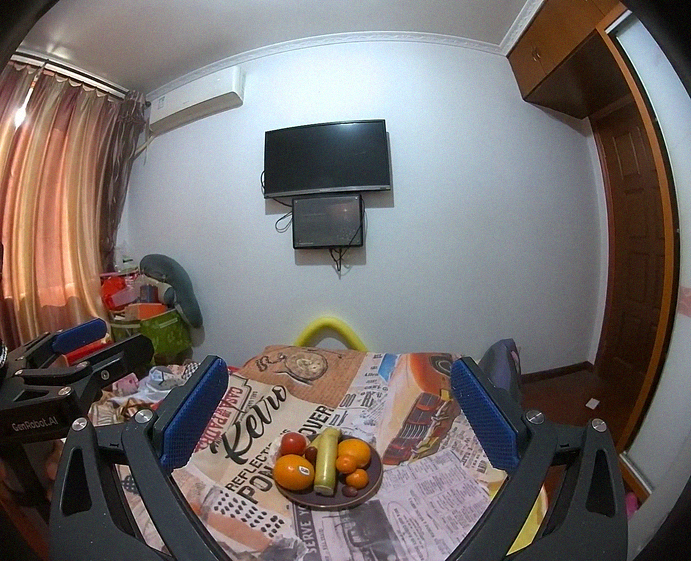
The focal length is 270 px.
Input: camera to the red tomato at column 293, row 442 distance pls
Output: 1.3 feet.
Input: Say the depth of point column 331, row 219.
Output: 4.7 feet.
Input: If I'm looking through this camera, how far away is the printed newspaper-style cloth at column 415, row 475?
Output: 1.2 feet.
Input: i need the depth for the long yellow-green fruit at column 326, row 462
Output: 1.2 feet.
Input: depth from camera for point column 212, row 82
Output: 4.3 feet.
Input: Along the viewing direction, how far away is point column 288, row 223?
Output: 5.0 feet.
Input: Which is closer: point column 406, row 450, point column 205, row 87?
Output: Point column 406, row 450.
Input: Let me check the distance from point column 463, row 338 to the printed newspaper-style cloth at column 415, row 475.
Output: 4.3 feet.
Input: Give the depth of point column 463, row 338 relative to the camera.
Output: 4.9 feet.
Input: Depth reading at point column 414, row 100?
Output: 4.4 feet.
